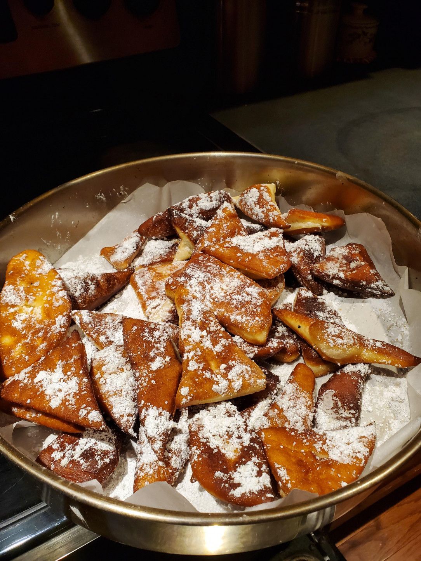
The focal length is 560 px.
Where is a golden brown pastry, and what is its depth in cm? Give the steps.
Pixel: (210, 357)
Opposite edges: (178, 289), (229, 399)
Size in the image = √((229 − 178)² + (399 − 289)²) = 121 px
True size ≈ 8.2 cm
Depth = focal length × true size ÷ size in the image = 560 × 8.2 ÷ 121 = 38.0 cm
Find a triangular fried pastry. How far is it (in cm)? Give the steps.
Pixel: (153, 377)
Opposite edges: (145, 322), (162, 457)
Size in the image = √((162 − 145)² + (457 − 322)²) = 136 px
True size ≈ 9.3 cm
Depth = focal length × true size ÷ size in the image = 560 × 9.3 ÷ 136 = 38.3 cm
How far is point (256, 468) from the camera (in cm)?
33.7
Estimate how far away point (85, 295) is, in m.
0.45
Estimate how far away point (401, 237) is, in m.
0.47
